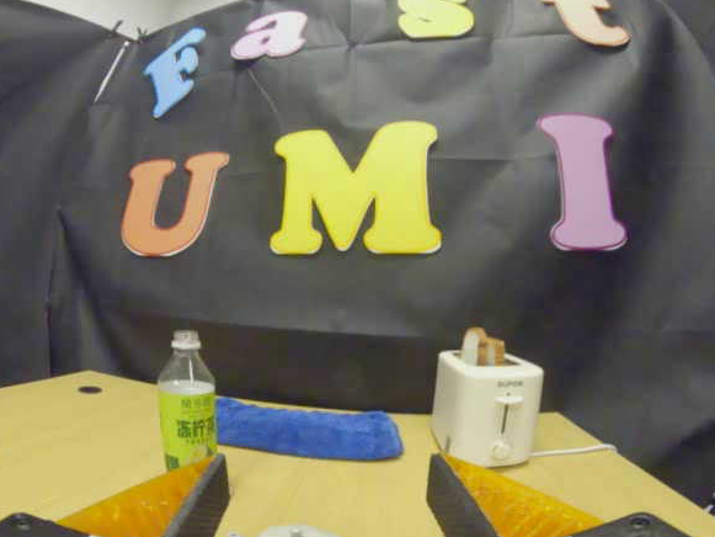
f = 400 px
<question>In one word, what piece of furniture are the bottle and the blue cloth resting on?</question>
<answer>Table</answer>
<question>I need the actual distance from the white toaster seen at 485,407 to point 491,89, not the on-screen one. Measure in centimeters.</question>
<answer>75.3 cm</answer>
<question>Which is farther from the spot the photo was taken from, the white toaster seen at 485,407 or point 135,503?</question>
<answer>the white toaster seen at 485,407</answer>
<question>does point 139,277 sit further than 200 cm away from the lens
Reply YES or NO.</question>
<answer>NO</answer>
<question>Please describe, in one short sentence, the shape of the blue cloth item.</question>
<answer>The blue cloth item has a long, narrow shape.</answer>
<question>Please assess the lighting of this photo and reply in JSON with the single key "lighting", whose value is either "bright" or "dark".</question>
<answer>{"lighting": "bright"}</answer>
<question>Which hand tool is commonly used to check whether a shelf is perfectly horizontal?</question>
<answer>A spirit level</answer>
